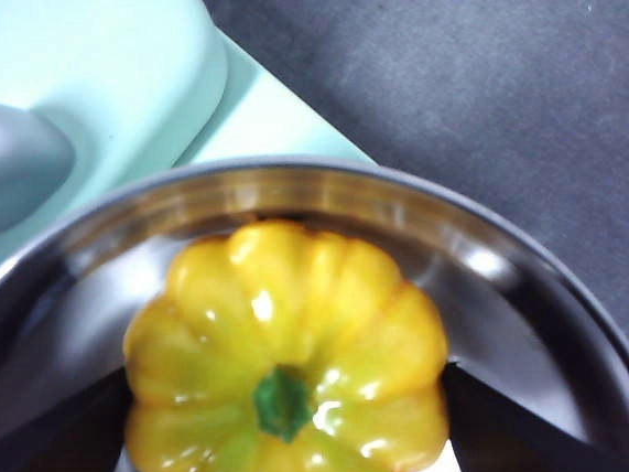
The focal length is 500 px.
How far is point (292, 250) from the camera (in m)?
0.098
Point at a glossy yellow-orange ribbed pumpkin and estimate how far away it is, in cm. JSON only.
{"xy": [288, 425], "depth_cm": 9.1}
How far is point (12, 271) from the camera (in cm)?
8.7
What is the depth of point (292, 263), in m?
0.097
